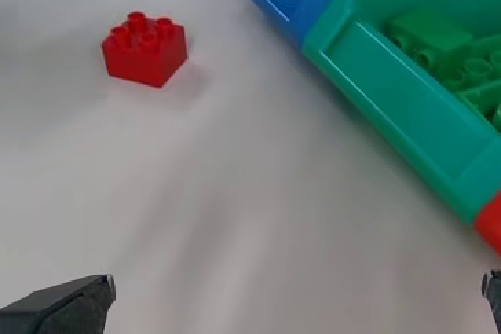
<question>Report the depth value at the red block at (146,47). Roughly is fine. Answer in a sentence.</question>
<answer>The camera is 26 cm from the red block at (146,47).</answer>
<question>open gripper how much for the red block at (146,47)? Roughly is fine. Tell me briefly.</question>
<answer>About 4 cm, judging by the image.</answer>
